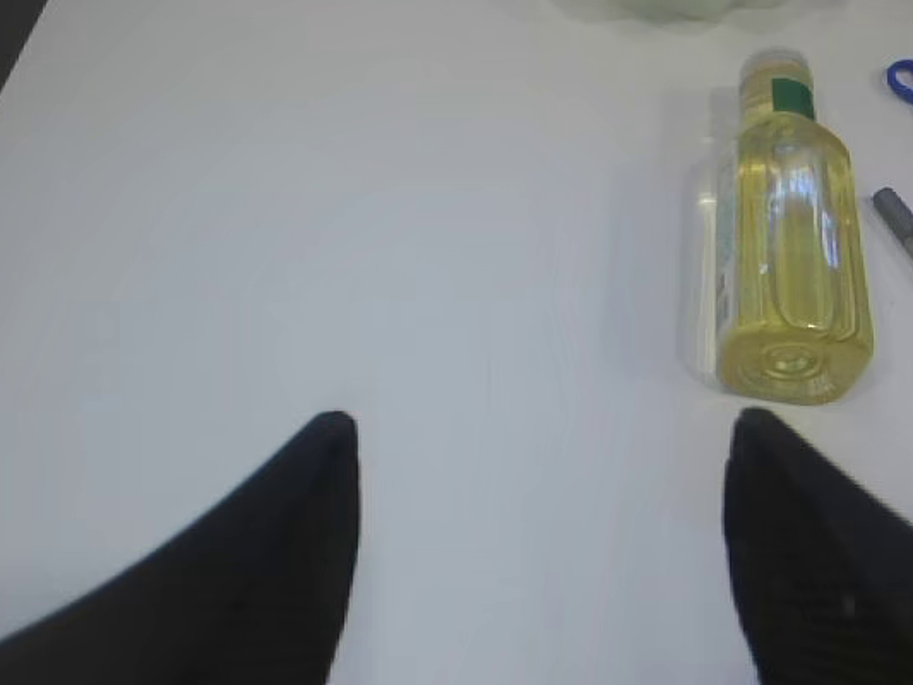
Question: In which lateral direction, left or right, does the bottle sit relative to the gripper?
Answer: right

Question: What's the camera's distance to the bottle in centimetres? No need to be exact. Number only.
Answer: 38

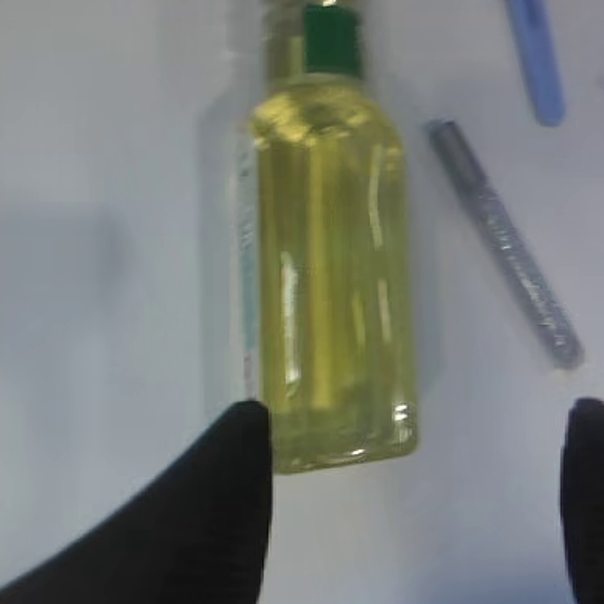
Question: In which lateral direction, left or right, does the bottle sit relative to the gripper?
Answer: left

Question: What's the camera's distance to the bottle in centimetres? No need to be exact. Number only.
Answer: 28

